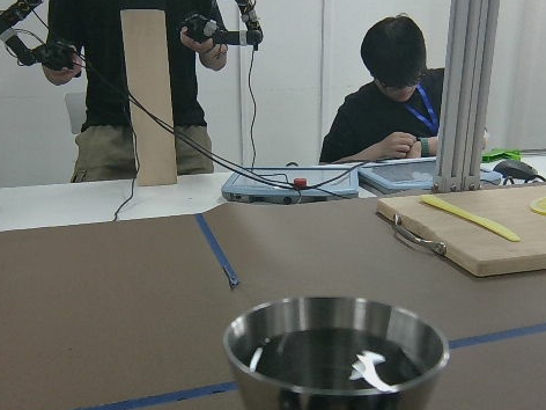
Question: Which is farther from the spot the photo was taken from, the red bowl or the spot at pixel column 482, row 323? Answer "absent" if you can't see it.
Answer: absent

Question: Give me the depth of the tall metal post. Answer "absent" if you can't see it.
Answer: 765 mm

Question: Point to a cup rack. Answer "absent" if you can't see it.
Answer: absent

